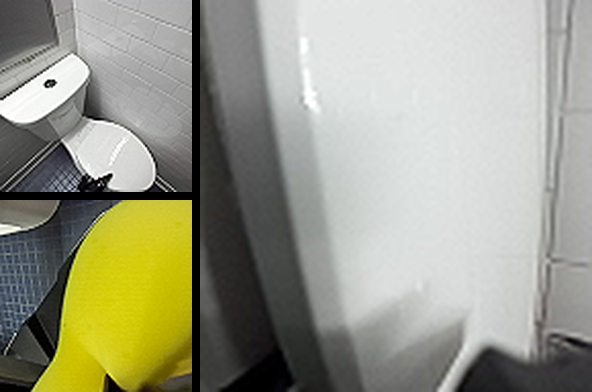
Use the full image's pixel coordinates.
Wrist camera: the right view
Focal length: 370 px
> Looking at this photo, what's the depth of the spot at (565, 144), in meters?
I'd estimate 0.401 meters.
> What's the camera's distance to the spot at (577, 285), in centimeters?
Maybe 40.6 centimeters.
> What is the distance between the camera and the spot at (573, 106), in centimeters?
Around 39.4 centimeters.
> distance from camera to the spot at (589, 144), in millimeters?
Somewhere near 392 millimeters.
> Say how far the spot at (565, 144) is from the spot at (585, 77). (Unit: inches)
Best guess: 2.6 inches.
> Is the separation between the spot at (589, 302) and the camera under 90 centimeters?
Yep
